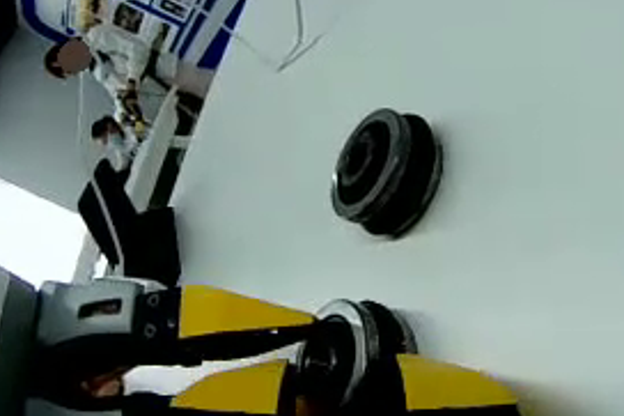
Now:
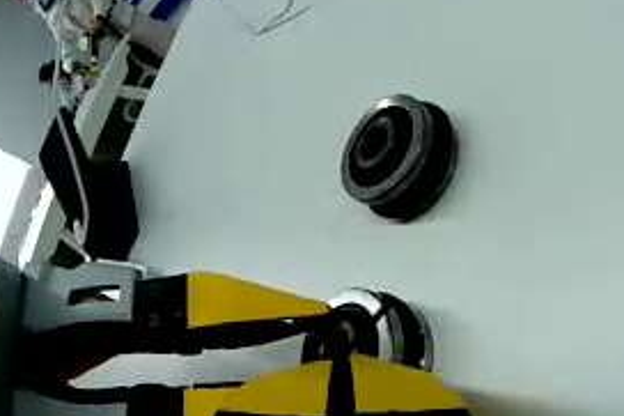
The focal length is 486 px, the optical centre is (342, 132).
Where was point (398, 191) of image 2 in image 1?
[380, 205]
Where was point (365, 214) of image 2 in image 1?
[359, 233]
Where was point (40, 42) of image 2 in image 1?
[92, 99]
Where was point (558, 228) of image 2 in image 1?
[533, 227]
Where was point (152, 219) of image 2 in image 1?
[191, 260]
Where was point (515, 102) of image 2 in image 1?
[492, 102]
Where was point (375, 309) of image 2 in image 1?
[354, 319]
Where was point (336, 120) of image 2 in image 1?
[339, 144]
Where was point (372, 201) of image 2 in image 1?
[360, 217]
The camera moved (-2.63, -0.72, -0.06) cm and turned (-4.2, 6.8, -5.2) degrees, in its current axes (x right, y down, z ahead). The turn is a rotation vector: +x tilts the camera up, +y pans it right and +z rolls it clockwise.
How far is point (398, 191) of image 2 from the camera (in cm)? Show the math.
In image 1: (380, 205)
Lens distortion: small
With the camera's turn undone = (380, 205) rotated by (4.2, -6.8, 5.2) degrees = (317, 169)
Disparity in x = 317 - 398 = -81 px
Pixels from centre = 317 - 342 = -25 px
Depth = (focal length * move right - pixels from centre * move ahead) / disparity = (486 * (-2.63) - (-25) * (-0.06)) / (-81) = (-1278.18 - 1.5) / (-81) = -1279.68 / (-81) = 15.8 cm
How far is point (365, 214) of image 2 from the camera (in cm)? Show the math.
In image 1: (359, 233)
Lens distortion: small
With the camera's turn undone = (359, 233) rotated by (4.2, -6.8, 5.2) degrees = (294, 195)
Disparity in x = 294 - 365 = -71 px
Pixels from centre = 294 - 342 = -48 px
Depth = (focal length * move right - pixels from centre * move ahead) / disparity = (486 * (-2.63) - (-48) * (-0.06)) / (-71) = (-1278.18 - 2.88) / (-71) = -1281.06 / (-71) = 18.0 cm
